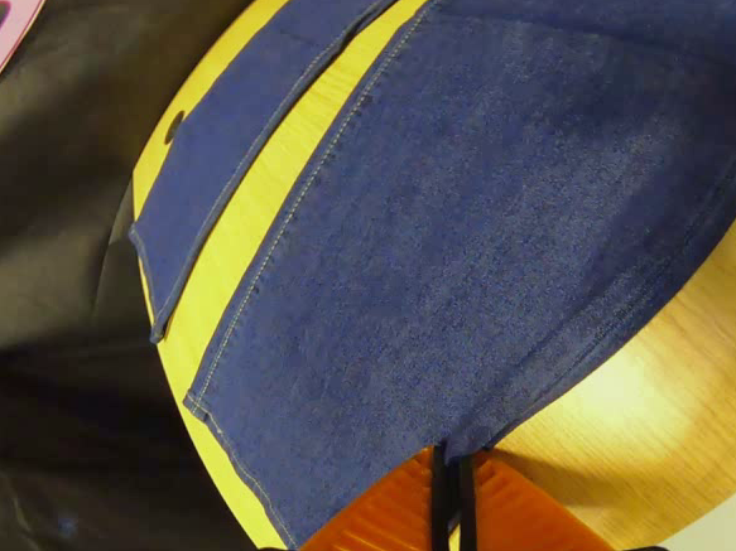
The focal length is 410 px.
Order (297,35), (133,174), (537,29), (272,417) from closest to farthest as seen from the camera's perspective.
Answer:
(537,29) < (272,417) < (297,35) < (133,174)

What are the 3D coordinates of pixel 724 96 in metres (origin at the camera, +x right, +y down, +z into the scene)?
(0.118, -0.076, 0.086)

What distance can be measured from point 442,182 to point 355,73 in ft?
0.41

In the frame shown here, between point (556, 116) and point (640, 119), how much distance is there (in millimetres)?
33

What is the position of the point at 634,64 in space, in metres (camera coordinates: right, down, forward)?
(0.096, -0.097, 0.111)

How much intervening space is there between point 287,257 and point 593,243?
159 mm

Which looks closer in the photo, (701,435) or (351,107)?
(701,435)

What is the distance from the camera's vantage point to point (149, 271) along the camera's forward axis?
0.40 m

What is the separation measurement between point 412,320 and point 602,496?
0.343 feet

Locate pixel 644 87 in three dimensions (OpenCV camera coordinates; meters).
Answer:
(0.096, -0.083, 0.108)

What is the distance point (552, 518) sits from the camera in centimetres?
7.7

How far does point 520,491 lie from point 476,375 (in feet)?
0.17

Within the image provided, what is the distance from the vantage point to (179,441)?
0.53 metres

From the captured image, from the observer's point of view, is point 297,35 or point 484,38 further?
point 297,35

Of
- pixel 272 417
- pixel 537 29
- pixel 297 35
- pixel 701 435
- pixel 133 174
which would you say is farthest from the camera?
pixel 133 174

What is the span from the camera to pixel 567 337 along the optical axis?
0.12m

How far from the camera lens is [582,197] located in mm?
121

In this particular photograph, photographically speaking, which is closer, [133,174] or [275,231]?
[275,231]

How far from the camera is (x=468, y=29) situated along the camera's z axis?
0.17 metres

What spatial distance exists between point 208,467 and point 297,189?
25.3 centimetres

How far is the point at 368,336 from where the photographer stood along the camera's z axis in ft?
0.57

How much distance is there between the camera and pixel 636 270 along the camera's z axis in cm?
10.5

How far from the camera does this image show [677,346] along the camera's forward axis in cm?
9.4
